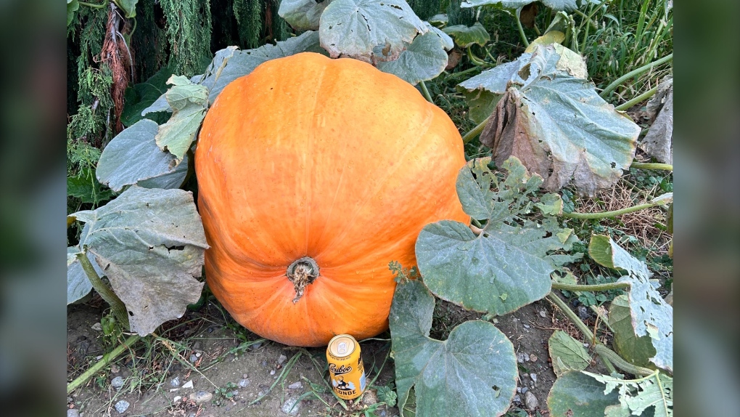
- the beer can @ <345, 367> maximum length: 122mm
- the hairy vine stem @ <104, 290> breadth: 23mm
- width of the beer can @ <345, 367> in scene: 65mm
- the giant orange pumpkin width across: 565mm
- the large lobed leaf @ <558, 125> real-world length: 355mm
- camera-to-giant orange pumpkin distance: 1152mm
